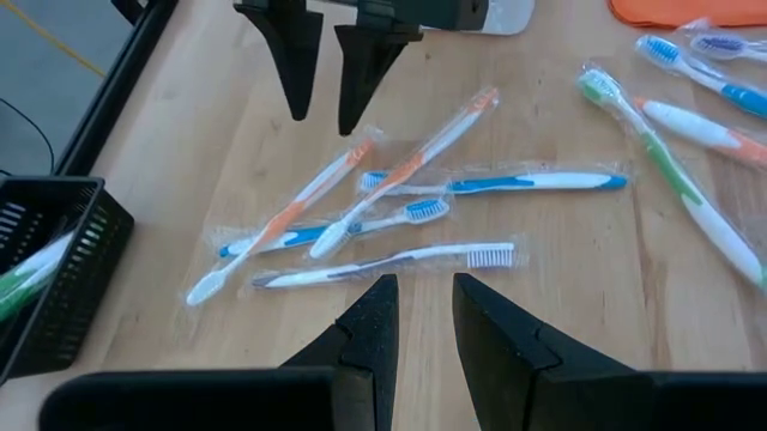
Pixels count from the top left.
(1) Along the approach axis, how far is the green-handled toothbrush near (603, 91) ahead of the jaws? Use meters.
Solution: Around 0.202 meters
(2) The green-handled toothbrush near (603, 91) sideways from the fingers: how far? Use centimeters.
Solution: Right: 14.8 centimeters
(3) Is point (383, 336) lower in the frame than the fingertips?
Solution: Yes
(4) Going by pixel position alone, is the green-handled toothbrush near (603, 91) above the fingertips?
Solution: Yes
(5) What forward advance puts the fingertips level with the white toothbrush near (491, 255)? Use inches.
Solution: Around 5.3 inches
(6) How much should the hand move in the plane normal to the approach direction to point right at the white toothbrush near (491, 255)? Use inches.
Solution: Right: 2.3 inches / down: 2.1 inches
